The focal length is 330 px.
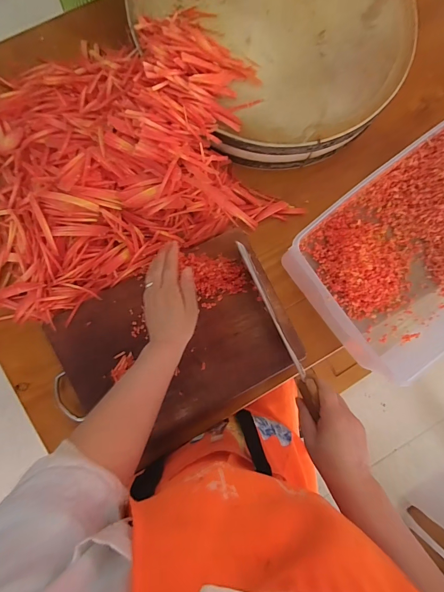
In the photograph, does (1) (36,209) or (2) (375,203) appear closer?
(1) (36,209)

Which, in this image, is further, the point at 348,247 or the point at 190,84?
the point at 348,247

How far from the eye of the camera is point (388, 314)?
0.527m

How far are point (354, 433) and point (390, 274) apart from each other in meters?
0.269

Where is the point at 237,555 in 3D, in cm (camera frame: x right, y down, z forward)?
(1.0, 16.9, 21.3)

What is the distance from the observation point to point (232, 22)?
1.528 ft

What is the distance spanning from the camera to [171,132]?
431 millimetres

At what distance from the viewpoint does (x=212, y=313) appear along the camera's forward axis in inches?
19.27

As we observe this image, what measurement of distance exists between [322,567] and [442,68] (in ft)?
2.392

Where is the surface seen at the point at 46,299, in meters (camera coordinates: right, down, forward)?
(-0.253, 0.005, 0.472)

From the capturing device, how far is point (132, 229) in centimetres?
47.6

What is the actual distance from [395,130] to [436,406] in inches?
45.52

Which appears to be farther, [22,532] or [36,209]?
[36,209]

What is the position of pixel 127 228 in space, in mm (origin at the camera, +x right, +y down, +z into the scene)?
(-136, -98, 473)

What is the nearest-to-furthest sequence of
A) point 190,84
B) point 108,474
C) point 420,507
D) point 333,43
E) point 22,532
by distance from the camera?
point 22,532 < point 108,474 < point 190,84 < point 333,43 < point 420,507

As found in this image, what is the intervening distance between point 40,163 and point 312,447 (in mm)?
511

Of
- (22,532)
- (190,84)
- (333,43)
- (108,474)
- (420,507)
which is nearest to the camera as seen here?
(22,532)

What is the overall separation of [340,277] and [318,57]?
0.324 meters

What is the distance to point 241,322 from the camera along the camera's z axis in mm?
492

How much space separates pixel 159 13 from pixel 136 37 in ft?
0.163

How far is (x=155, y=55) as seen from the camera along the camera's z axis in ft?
1.369

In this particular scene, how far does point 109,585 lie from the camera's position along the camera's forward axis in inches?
7.42

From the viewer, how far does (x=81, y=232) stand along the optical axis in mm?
451
